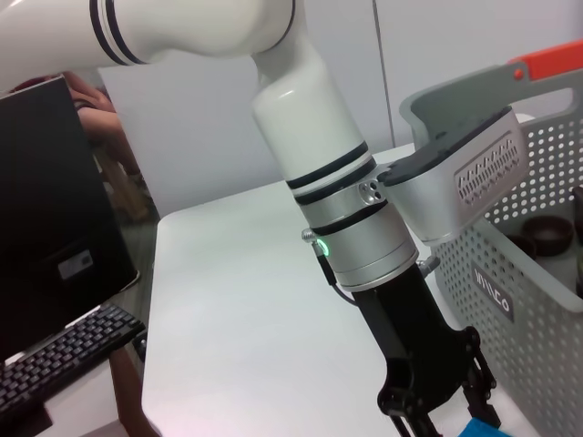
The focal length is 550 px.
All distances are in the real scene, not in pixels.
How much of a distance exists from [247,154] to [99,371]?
1.370 feet

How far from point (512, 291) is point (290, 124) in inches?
6.95

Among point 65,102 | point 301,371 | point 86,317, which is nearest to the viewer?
point 301,371

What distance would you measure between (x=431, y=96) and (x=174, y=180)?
0.480 m

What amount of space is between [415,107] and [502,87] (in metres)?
0.092

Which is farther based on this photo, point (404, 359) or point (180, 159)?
point (180, 159)

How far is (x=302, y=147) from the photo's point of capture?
322 millimetres

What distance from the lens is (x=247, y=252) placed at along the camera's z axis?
701 mm

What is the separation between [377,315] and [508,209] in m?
0.299

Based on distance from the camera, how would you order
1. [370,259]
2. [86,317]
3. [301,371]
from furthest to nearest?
[86,317]
[301,371]
[370,259]

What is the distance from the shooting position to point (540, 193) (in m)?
0.570

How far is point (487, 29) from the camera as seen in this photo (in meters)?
0.818

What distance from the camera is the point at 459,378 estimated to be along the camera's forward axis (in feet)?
1.154

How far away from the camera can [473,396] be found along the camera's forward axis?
1.256 ft

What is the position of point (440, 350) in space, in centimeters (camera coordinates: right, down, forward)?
(8.9, 8.0, 34.4)

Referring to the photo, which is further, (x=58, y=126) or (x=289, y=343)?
(x=58, y=126)

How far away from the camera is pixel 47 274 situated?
0.817m

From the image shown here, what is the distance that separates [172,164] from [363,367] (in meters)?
0.481

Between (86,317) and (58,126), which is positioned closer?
(58,126)

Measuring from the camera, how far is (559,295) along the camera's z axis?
0.958 feet

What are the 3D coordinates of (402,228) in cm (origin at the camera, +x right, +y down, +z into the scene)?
(6.3, 0.4, 33.3)

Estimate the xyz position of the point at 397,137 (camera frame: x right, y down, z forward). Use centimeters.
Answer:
(16.0, -13.5, 88.1)

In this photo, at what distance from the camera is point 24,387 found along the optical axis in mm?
866
